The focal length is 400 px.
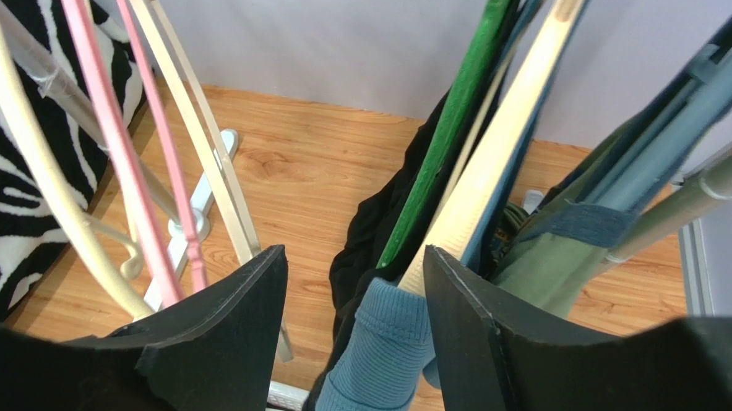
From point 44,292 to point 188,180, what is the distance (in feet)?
0.896

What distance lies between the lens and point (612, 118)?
64.0 centimetres

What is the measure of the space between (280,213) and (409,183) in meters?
0.240

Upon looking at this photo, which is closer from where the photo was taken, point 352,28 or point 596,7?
point 596,7

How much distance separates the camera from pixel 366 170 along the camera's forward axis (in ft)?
2.268

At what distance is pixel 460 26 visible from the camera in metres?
0.554

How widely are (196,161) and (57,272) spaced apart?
0.908 feet

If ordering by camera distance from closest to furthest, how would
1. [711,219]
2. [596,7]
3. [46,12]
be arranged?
1. [596,7]
2. [46,12]
3. [711,219]

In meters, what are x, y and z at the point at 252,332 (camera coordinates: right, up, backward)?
(-0.029, -0.033, -0.101)

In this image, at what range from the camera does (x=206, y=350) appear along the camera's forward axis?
7.1 centimetres

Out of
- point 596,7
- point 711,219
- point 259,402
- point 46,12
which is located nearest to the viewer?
point 259,402

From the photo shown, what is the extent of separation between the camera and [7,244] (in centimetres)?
52.2

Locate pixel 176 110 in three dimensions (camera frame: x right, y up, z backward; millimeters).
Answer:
(-362, 181, -750)

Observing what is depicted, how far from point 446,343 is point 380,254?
1.262 feet

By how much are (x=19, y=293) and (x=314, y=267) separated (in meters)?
0.425

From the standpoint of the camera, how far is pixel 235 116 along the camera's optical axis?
0.746m

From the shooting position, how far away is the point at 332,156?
2.309ft

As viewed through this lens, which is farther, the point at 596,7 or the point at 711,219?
the point at 711,219

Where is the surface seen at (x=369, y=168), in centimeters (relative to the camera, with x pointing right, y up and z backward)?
(0.5, 6.4, -69.3)

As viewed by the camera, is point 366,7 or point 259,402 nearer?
point 259,402

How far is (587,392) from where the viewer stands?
0.160 ft

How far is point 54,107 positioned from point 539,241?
0.661m

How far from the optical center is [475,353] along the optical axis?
0.272 ft
